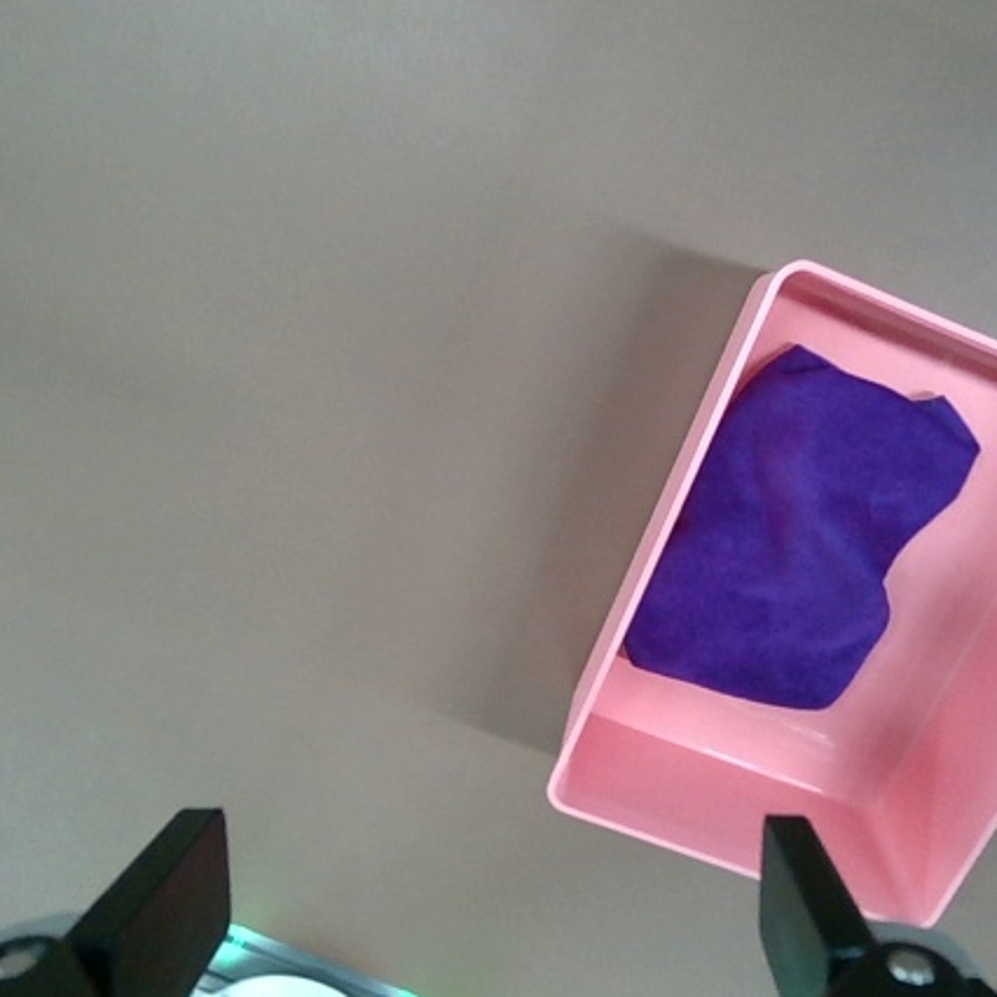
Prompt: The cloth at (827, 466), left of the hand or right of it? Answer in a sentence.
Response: With respect to the fingers, the cloth at (827, 466) is located on the right.

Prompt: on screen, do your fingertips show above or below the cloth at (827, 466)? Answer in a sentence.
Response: The fingertips appear below the cloth at (827, 466) in the 2D image.

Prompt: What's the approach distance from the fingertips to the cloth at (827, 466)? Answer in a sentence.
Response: The approach depth from the fingertips to the cloth at (827, 466) is about 35.9 cm.

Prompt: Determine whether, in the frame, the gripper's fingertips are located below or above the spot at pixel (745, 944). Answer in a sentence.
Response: The gripper's fingertips appear above the spot at pixel (745, 944) in the frame.

